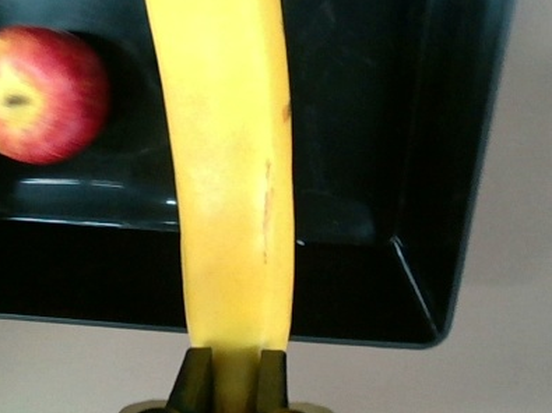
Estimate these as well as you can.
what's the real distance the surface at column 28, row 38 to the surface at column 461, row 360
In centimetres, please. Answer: My estimate is 35.2cm.
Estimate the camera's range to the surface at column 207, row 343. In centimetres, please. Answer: The depth is 15.0cm.
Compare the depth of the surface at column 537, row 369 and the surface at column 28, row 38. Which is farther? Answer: Probably the surface at column 537, row 369.
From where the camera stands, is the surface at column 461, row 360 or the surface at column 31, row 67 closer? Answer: The surface at column 31, row 67.
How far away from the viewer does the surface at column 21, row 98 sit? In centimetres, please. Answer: I'd estimate 26.7cm.
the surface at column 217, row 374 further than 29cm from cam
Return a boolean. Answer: False
